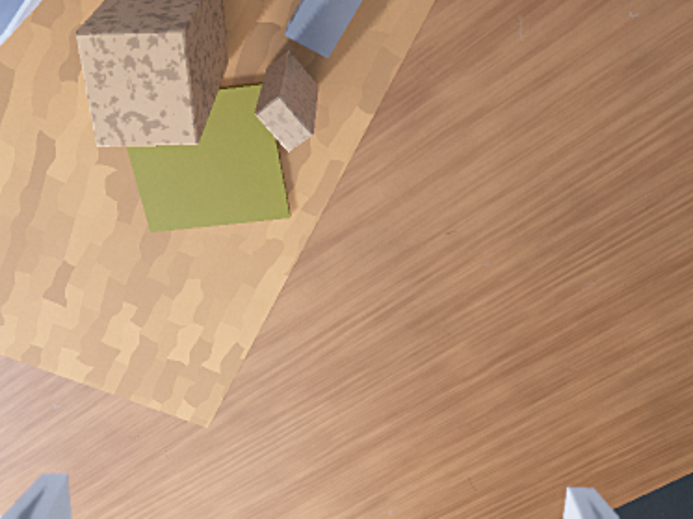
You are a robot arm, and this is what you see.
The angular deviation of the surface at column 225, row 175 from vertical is 90°.
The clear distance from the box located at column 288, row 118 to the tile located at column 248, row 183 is 5 millimetres.
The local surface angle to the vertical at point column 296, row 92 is 0°.
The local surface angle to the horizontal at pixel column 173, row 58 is 0°.
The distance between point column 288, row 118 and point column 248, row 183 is 82 millimetres.
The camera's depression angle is 56°.
